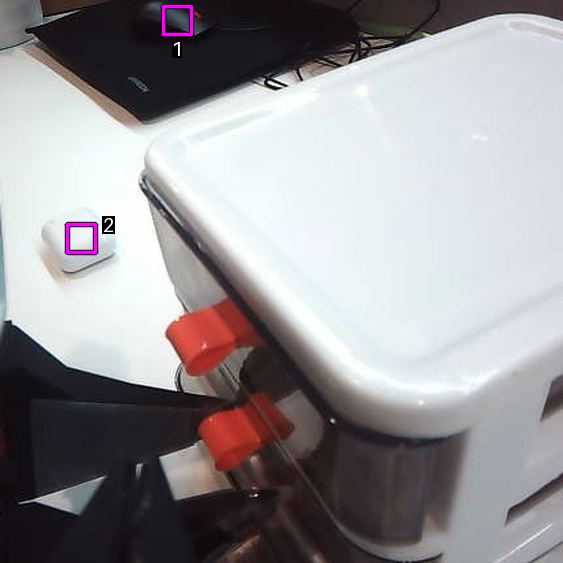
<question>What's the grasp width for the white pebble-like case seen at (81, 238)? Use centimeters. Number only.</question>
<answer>4.2</answer>
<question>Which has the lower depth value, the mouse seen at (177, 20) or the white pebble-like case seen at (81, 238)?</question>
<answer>white pebble-like case</answer>
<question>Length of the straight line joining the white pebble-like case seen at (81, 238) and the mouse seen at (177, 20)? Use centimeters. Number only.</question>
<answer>38.2</answer>
